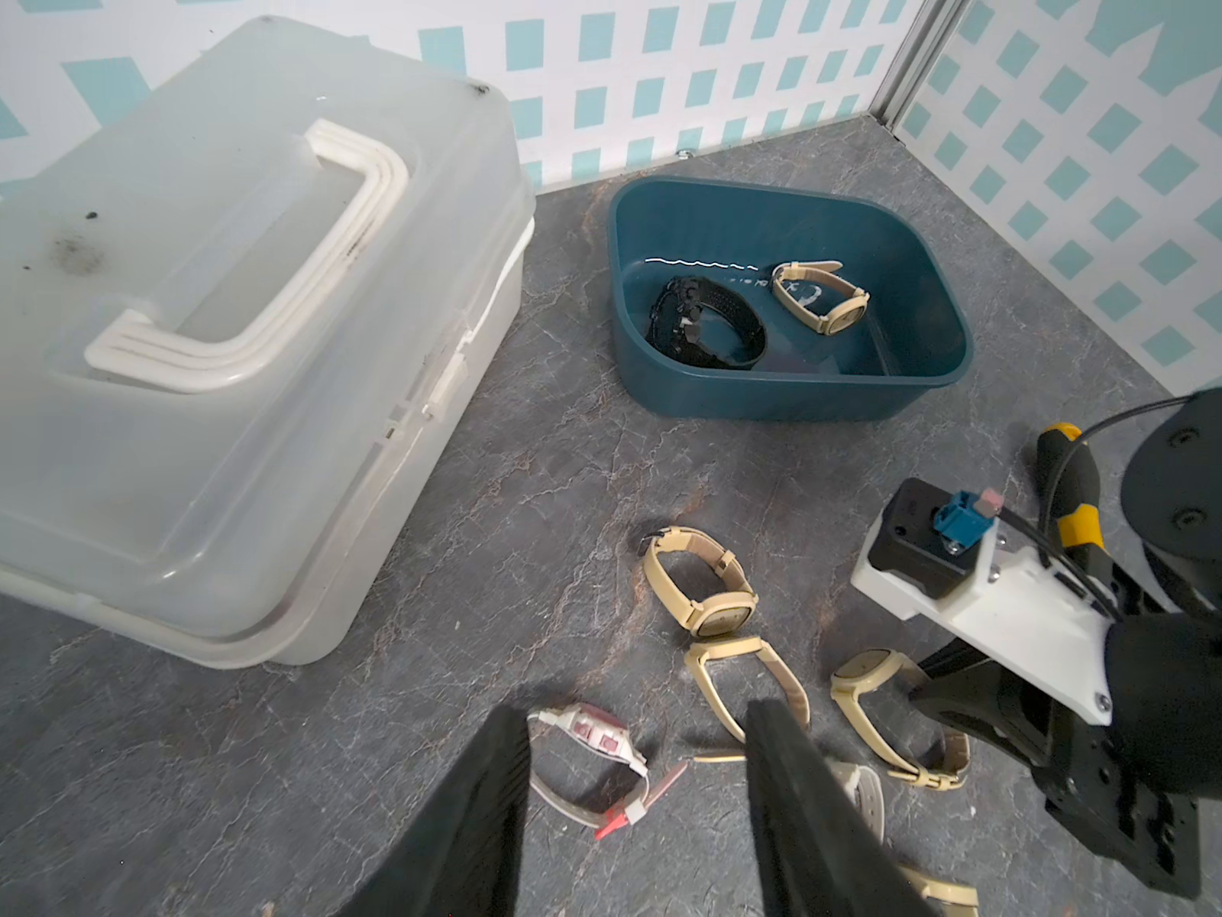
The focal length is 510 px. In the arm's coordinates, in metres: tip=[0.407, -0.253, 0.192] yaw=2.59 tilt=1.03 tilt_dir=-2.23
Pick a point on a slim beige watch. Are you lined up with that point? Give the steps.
Slim beige watch: at (712, 616)
Spot straight below the gripper: (568, 766)
Error right in the image: about 0.068 m
Error up in the image: about 0.061 m
Image right, in the arm's axes = (cos(yaw), sin(yaw)) = (cos(2.59), sin(2.59)) = (-0.852, 0.524)
Image up, in the arm's axes = (-sin(yaw), cos(yaw)) = (-0.524, -0.852)
Move = error right * image right + error up * image up = 0.068 * (-0.852, 0.524) + 0.061 * (-0.524, -0.852) = (-0.090, -0.016) m
Target = tip + move = (0.407, -0.253) + (-0.090, -0.016) = (0.317, -0.269) m
Length of the move = sqrt((-0.090)^2 + (-0.016)^2) = 0.091 m
Lined up (within 0.02 m)? 0.091 >= 0.02, so no
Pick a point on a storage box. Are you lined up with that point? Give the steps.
Storage box: at (192, 348)
Spot straight below the gripper: (568, 766)
Error right in the image: about -0.139 m
Error up in the image: about 0.108 m
Image right, in the arm's axes = (cos(yaw), sin(yaw)) = (cos(2.59), sin(2.59)) = (-0.852, 0.524)
Image up, in the arm's axes = (-sin(yaw), cos(yaw)) = (-0.524, -0.852)
Move = error right * image right + error up * image up = -0.139 * (-0.852, 0.524) + 0.108 * (-0.524, -0.852) = (0.062, -0.165) m
Target = tip + move = (0.407, -0.253) + (0.062, -0.165) = (0.469, -0.418) m
Length of the move = sqrt(0.062^2 + (-0.165)^2) = 0.176 m
Lined up (within 0.02 m)? 0.176 >= 0.02, so no
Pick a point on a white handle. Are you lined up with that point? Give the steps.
White handle: at (142, 351)
Spot straight below the gripper: (568, 766)
Error right in the image: about -0.153 m
Error up in the image: about 0.105 m
Image right, in the arm's axes = (cos(yaw), sin(yaw)) = (cos(2.59), sin(2.59)) = (-0.852, 0.524)
Image up, in the arm's axes = (-sin(yaw), cos(yaw)) = (-0.524, -0.852)
Move = error right * image right + error up * image up = -0.153 * (-0.852, 0.524) + 0.105 * (-0.524, -0.852) = (0.075, -0.170) m
Target = tip + move = (0.407, -0.253) + (0.075, -0.170) = (0.482, -0.423) m
Length of the move = sqrt(0.075^2 + (-0.170)^2) = 0.186 m
Lined up (within 0.02 m)? 0.186 >= 0.02, so no
